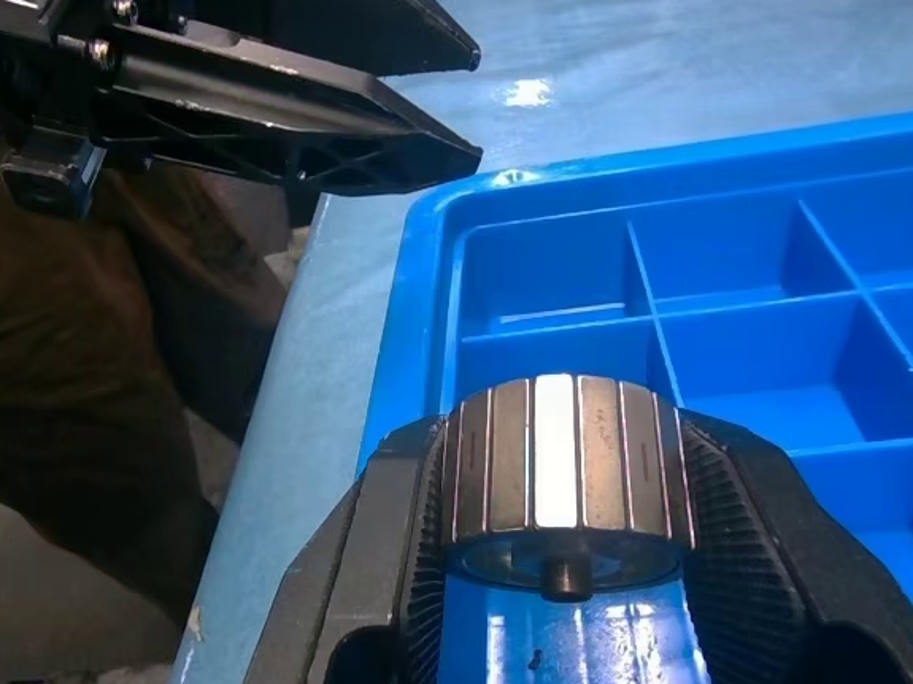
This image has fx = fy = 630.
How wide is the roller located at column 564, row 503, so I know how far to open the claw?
32 mm
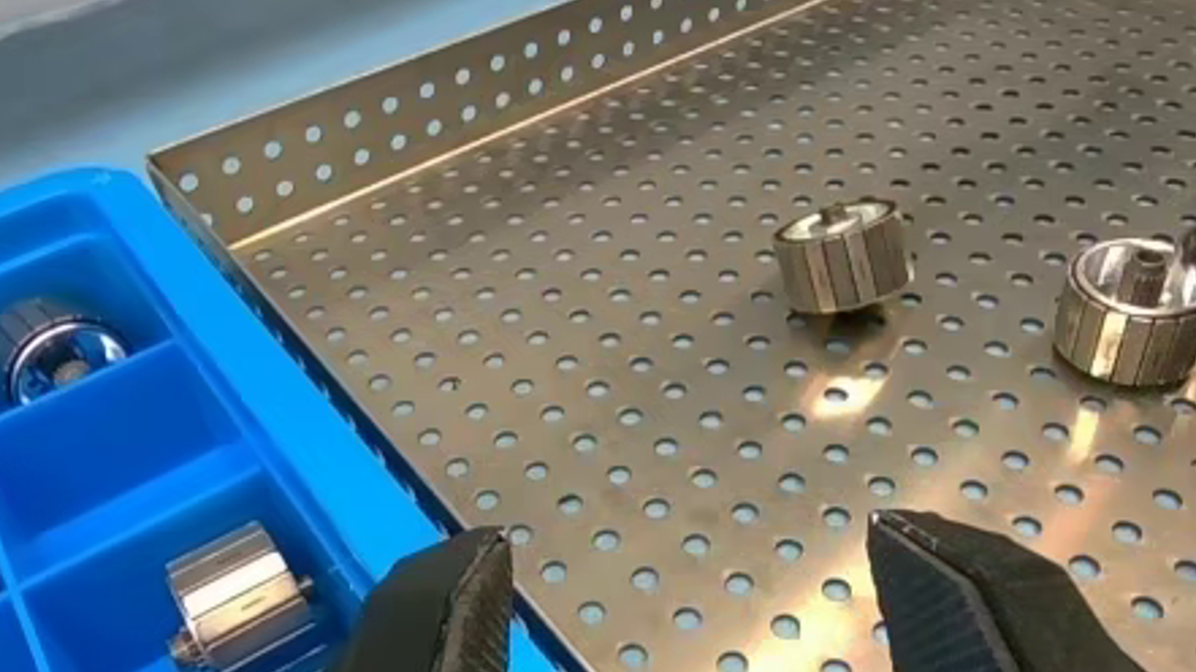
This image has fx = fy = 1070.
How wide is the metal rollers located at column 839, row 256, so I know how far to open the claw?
35 mm
